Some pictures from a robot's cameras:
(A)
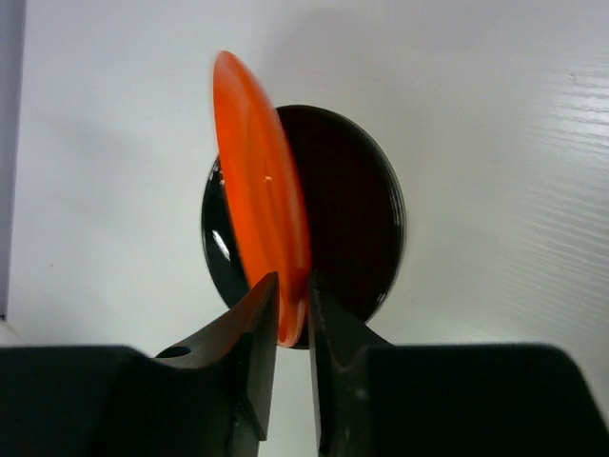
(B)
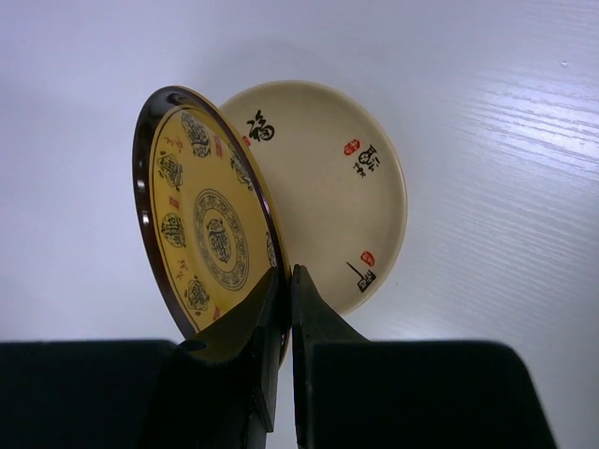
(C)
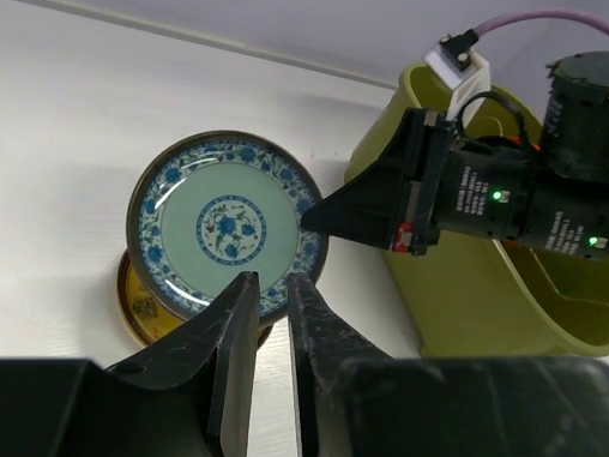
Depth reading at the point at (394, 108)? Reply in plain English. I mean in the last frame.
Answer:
Estimated at 541mm.
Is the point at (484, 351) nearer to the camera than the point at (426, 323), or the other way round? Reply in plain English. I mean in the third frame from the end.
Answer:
The point at (484, 351) is closer.
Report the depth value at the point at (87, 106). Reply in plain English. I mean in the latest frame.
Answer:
It's roughly 496mm from the lens.
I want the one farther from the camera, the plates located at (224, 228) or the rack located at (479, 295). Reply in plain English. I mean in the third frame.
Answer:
The rack is further away.
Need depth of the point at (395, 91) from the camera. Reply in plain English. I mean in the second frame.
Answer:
Depth: 215mm.
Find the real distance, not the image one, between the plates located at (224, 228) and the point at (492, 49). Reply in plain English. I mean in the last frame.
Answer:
My estimate is 782mm.
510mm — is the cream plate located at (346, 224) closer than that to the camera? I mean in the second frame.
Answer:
Yes
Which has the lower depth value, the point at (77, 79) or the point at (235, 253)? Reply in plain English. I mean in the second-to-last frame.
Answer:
Closer: the point at (235, 253)
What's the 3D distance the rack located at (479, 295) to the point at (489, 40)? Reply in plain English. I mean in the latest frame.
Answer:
It's about 623mm.
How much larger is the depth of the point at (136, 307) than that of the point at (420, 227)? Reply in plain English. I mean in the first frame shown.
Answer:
146mm behind.
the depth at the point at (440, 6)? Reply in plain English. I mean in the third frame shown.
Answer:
The point at (440, 6) sits about 779mm away.
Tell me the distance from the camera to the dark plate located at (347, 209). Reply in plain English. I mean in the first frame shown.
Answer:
Maybe 213mm.
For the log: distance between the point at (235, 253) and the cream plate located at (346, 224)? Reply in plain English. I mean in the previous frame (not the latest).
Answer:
roughly 72mm
